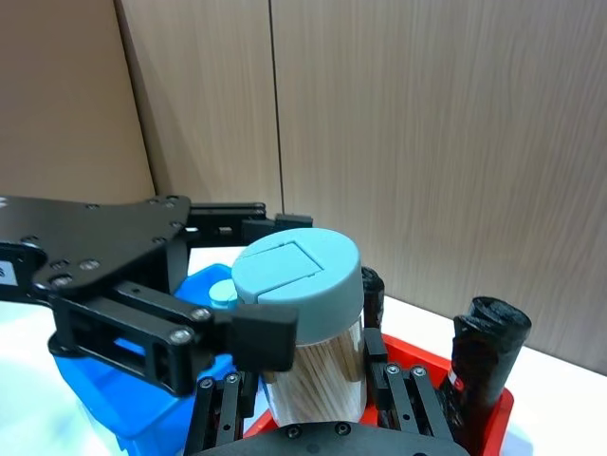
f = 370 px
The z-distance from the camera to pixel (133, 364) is 10.5 cm.
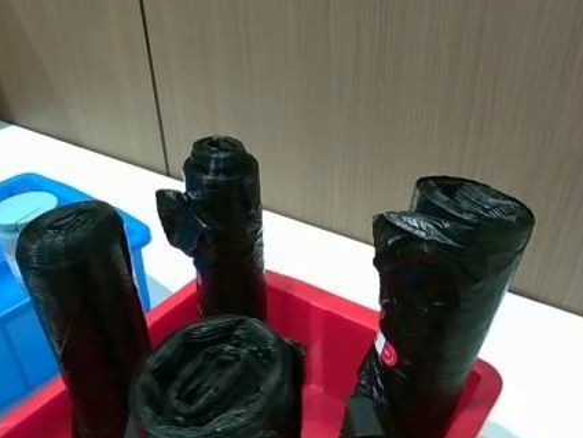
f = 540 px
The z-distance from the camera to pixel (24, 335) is 32.0 cm.
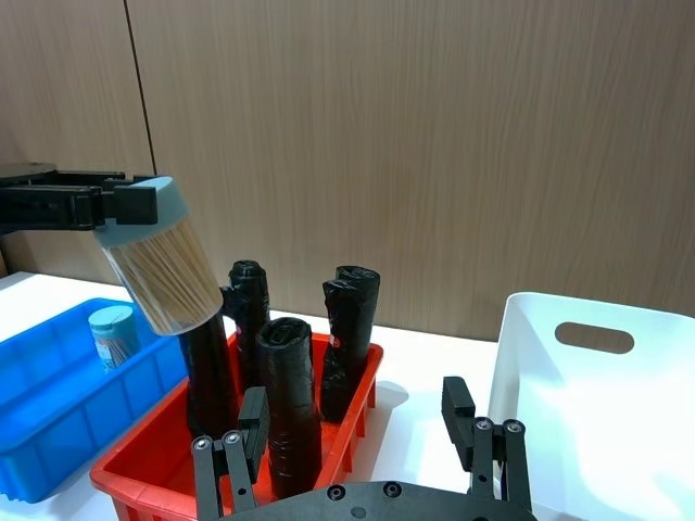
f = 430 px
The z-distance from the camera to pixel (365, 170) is 58.4 cm.
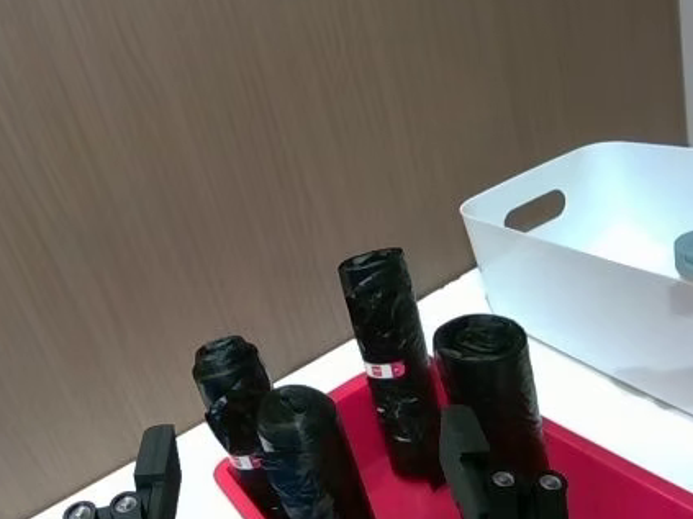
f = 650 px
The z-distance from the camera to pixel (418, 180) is 68.5 cm.
